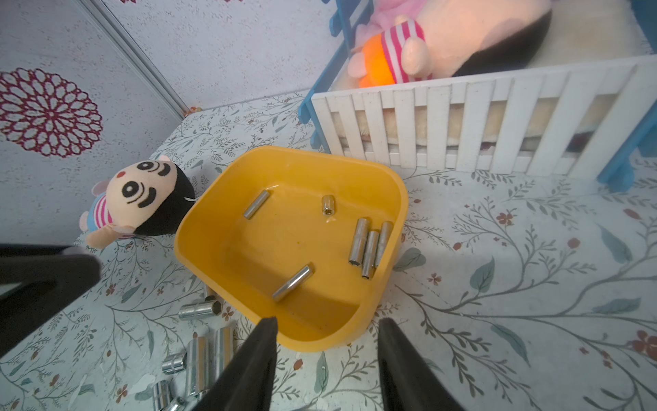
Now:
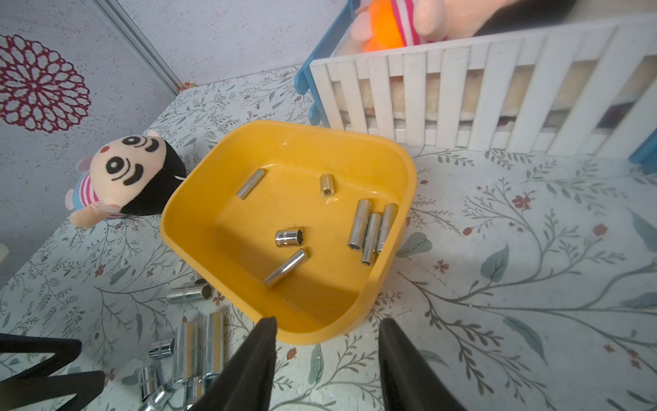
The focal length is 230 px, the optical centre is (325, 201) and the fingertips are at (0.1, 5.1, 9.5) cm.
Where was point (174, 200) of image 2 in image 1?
[187, 221]
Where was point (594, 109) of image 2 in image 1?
[561, 137]
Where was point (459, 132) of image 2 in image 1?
[447, 155]
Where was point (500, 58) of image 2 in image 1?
[477, 95]
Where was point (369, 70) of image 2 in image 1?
[364, 103]
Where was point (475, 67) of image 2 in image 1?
[456, 102]
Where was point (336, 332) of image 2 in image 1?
[338, 340]
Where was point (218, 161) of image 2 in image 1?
[226, 184]
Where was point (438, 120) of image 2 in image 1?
[427, 145]
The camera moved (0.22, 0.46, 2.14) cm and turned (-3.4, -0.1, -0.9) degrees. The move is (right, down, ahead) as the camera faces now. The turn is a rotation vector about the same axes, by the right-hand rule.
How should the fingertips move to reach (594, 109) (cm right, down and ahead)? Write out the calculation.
In image 1: (561, 137)
Lens distortion: small
With the camera's turn undone = (561, 137) rotated by (3.4, 0.1, 0.9) degrees = (567, 126)
Disparity in x = 567 − 594 = -27 px
Pixels from centre = 567 − 325 = 242 px
Depth = (focal length × move right − pixels from centre × move ahead) / disparity = (230 × 0.22 − 242 × 2.14) / (-27) = (50.6 − 517.88) / (-27) = -467.28 / (-27) = 17.3 cm
Right of the camera ≈ 20.3 cm
Down from the camera ≈ -6.4 cm
Offset = (right, down, depth) − fingertips = (20.3, -6.4, 17.3) − (0.1, 5.1, 9.5) = (20.2, -11.5, 7.8) cm
Would closing now pinch that exact spot? no
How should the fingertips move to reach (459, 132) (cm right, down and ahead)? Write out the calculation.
In image 1: (447, 155)
Lens distortion: small, but non-square pixels can throw off triangulation
Depth ≈ 23.3 cm
Right of the camera ≈ 13.6 cm
Down from the camera ≈ -6.5 cm
Offset = (right, down, depth) − fingertips = (13.6, -6.5, 23.3) − (0.1, 5.1, 9.5) = (13.5, -11.6, 13.8) cm
Would closing now pinch that exact spot? no
